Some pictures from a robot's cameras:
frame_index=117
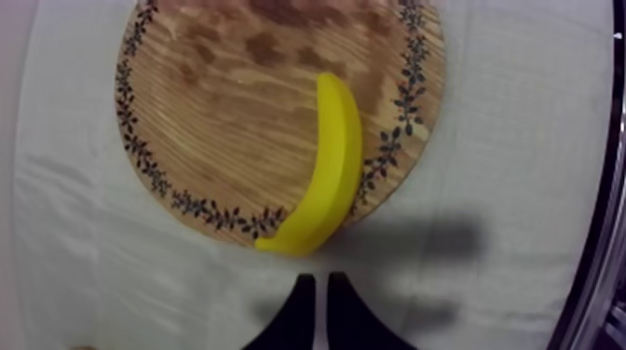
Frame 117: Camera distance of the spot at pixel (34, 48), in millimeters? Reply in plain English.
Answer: It's 312 mm away.
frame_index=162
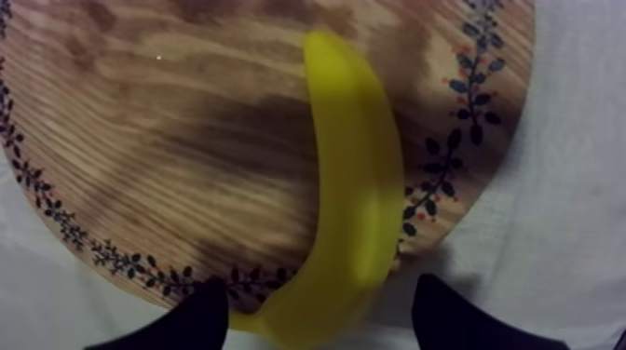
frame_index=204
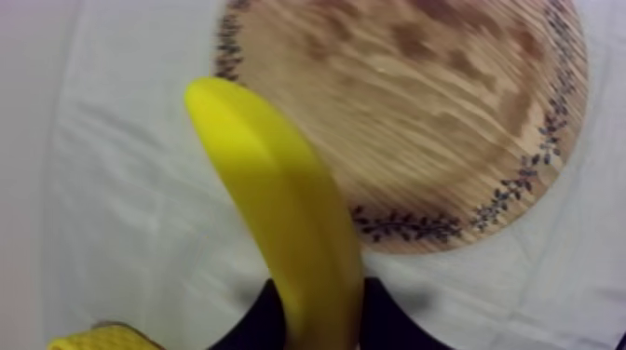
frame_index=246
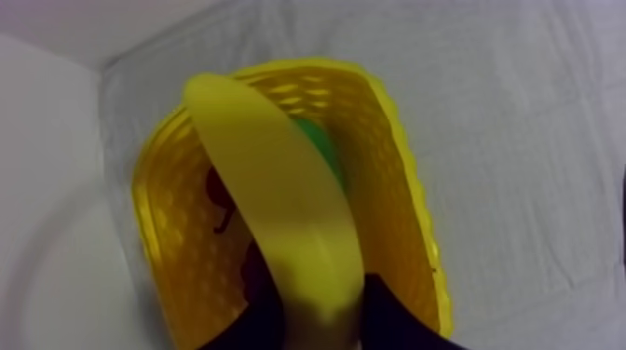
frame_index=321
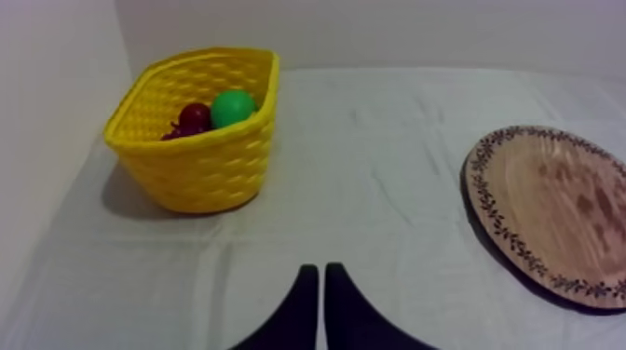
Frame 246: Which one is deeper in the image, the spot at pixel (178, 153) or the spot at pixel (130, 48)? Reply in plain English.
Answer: The spot at pixel (130, 48) is further.
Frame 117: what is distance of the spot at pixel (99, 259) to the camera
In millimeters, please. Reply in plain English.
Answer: 309 mm from the camera.
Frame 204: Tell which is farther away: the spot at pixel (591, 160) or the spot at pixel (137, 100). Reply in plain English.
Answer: The spot at pixel (137, 100).
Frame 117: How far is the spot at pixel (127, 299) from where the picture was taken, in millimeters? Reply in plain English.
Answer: Its depth is about 303 mm.
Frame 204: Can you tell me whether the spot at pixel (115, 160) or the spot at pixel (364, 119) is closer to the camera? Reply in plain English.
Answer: I'd say the spot at pixel (364, 119).
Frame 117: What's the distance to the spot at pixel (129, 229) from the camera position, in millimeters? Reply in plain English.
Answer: Around 287 mm.
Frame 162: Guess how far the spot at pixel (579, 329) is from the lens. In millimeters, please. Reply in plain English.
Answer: Around 198 mm.
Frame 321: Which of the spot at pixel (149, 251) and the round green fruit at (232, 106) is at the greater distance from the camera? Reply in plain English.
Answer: I think the round green fruit at (232, 106).
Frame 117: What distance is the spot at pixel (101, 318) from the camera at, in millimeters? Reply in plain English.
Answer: Its depth is about 324 mm.
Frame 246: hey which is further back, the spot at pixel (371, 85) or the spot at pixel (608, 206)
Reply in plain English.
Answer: The spot at pixel (608, 206) is further away.
